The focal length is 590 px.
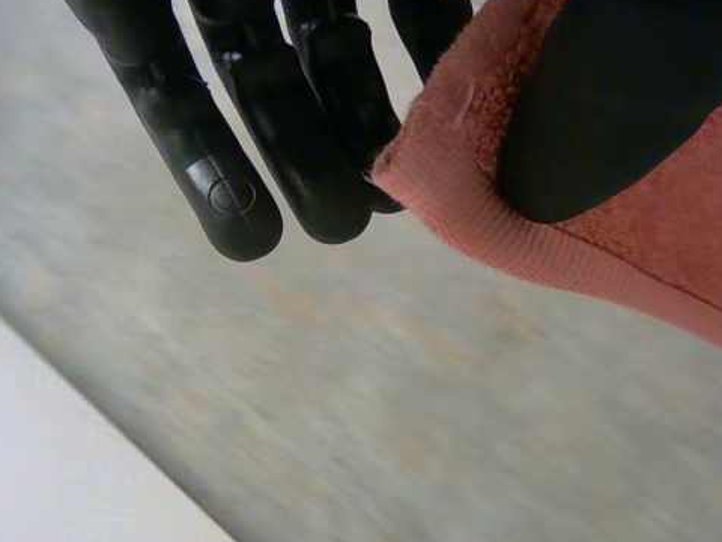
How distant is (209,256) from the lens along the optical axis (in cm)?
63.5

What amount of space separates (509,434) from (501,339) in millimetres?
80

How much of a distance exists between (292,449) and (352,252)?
0.647 ft

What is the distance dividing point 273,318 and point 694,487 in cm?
39.5

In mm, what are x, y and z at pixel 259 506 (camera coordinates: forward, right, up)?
(585, -97, -227)

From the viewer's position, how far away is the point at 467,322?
0.521 meters

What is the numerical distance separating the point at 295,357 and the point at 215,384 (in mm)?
96

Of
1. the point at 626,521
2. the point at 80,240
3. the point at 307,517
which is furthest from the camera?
the point at 80,240

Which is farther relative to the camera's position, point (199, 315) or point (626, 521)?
point (199, 315)

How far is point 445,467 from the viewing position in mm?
516

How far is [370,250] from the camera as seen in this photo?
563 mm

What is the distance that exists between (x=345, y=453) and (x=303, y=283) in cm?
16.6

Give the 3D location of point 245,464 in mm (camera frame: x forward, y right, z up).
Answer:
(595, -112, -190)

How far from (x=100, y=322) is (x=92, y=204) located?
0.458 ft

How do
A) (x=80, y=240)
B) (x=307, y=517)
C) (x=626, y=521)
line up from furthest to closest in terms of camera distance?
(x=80, y=240), (x=307, y=517), (x=626, y=521)

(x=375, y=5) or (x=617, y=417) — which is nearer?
(x=617, y=417)

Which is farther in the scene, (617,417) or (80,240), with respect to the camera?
(80,240)

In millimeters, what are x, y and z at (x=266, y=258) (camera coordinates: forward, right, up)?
(608, -95, 13)

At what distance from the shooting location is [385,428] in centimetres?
54.2

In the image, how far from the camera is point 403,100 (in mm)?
562

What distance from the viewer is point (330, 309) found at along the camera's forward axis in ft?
1.884

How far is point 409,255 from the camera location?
0.547 m

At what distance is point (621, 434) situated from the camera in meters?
0.463
